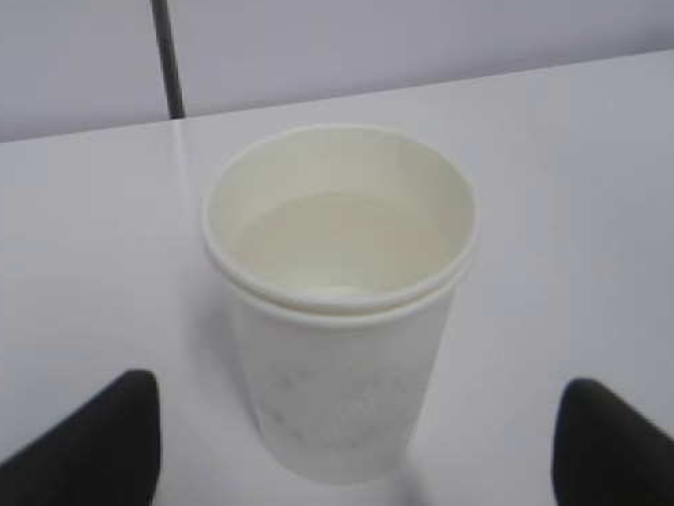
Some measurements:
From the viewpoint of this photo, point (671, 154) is 14 in away.
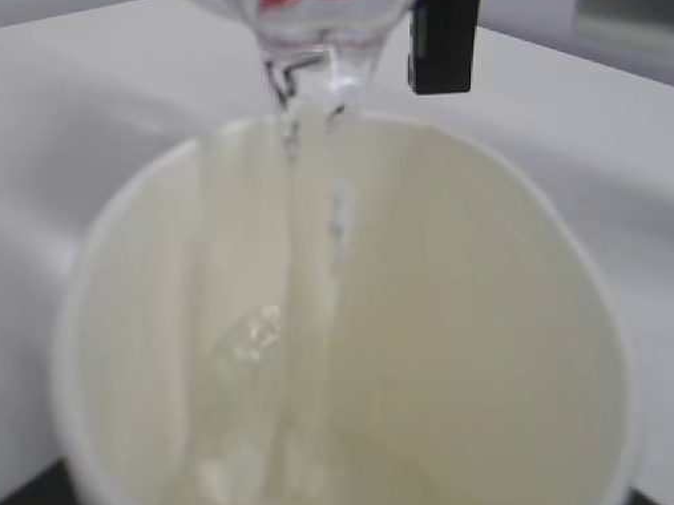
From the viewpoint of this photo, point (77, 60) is 15 in away.
